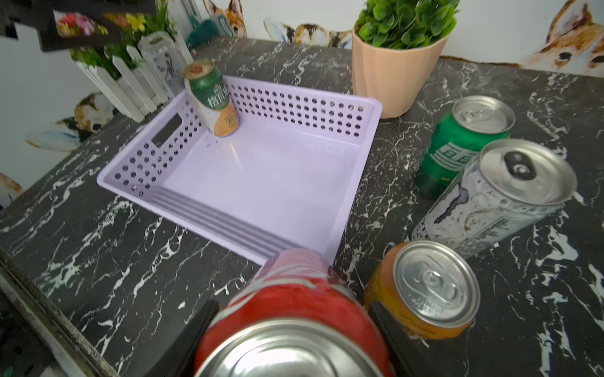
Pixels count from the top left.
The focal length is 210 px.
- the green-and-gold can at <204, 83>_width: 5.8 cm
